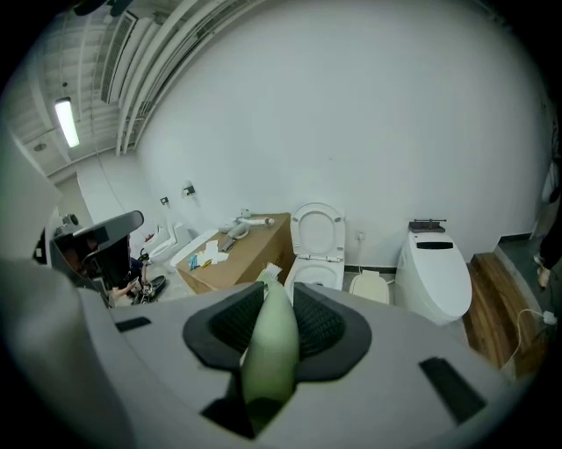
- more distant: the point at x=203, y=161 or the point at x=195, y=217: the point at x=195, y=217
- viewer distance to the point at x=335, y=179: 87.4 cm
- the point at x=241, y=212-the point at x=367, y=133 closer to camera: the point at x=367, y=133
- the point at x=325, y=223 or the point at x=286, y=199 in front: the point at x=325, y=223
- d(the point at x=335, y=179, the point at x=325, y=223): 32.8 cm
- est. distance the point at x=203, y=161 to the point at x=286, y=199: 104.7 cm
